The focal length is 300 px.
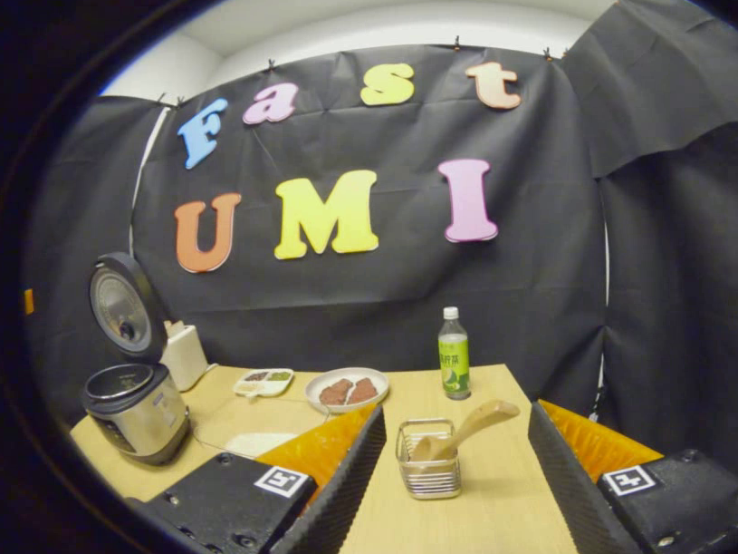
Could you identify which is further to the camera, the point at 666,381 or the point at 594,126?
the point at 594,126

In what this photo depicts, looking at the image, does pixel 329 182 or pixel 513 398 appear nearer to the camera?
pixel 513 398

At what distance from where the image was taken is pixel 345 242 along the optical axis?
913 mm

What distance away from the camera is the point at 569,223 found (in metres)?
0.735

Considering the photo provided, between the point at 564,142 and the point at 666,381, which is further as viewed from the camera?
the point at 564,142

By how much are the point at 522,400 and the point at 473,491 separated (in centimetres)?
27.7

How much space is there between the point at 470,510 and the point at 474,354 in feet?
2.150

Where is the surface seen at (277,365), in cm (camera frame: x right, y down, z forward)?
(-33.3, 33.1, 93.2)

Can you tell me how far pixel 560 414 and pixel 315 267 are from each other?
0.873 meters

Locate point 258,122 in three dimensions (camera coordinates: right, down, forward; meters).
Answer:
(-0.481, -0.666, 0.924)

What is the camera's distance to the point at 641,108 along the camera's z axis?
0.374 meters

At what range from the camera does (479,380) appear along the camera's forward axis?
2.009 ft

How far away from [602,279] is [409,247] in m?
0.637

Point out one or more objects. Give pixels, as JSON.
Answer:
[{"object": "wire chopstick holder", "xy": [426, 470]}]

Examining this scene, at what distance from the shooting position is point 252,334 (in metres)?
0.936

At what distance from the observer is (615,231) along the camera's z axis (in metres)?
0.633

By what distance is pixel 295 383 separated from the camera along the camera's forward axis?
28.21 inches

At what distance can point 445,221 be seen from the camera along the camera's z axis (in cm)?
84.2
